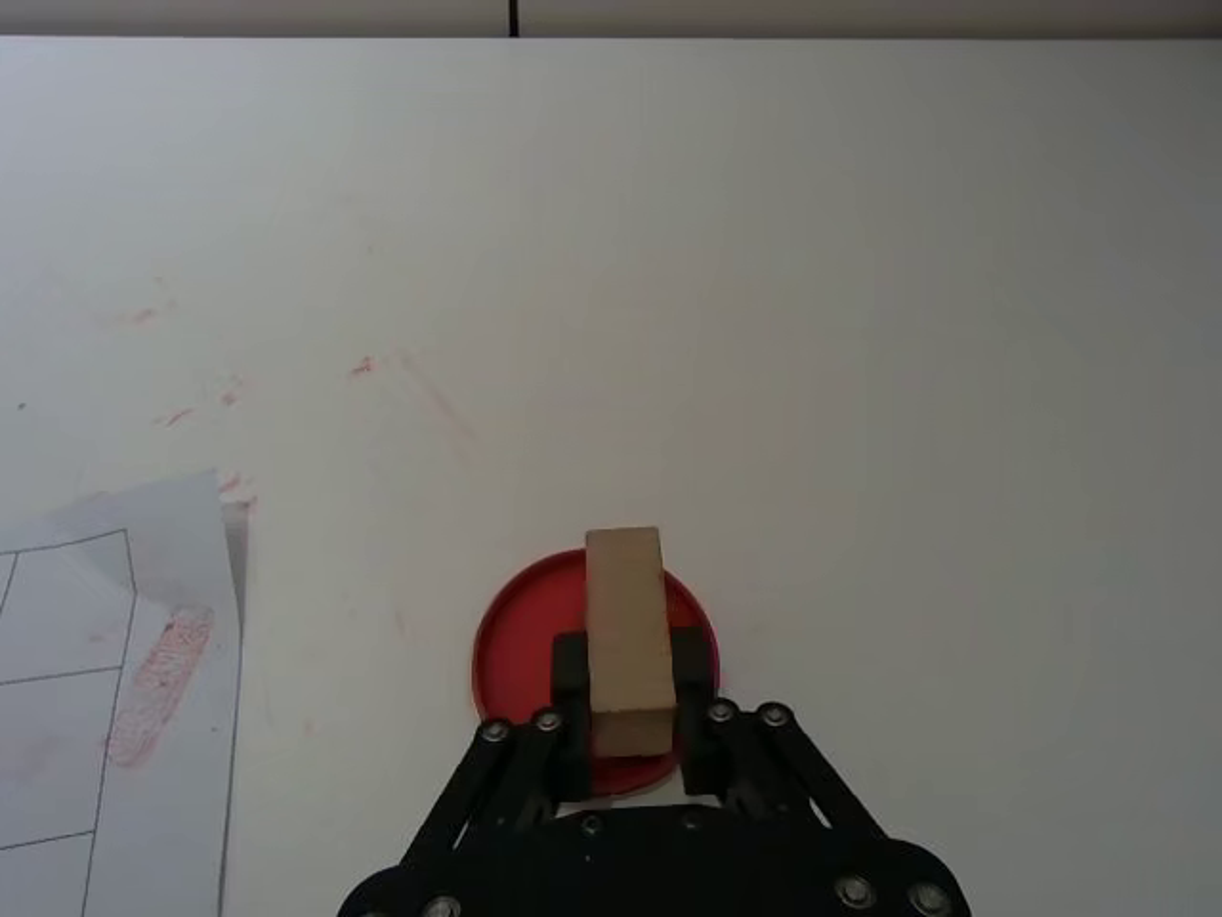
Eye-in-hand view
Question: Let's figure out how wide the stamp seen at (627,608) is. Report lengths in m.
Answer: The stamp seen at (627,608) is roughly 0.017 m across.

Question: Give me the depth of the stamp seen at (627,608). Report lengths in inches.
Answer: The stamp seen at (627,608) lies at roughly 6.6 in from the camera.

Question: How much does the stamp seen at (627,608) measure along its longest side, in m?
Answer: The longest measurement of the stamp seen at (627,608) is around 0.050 m.

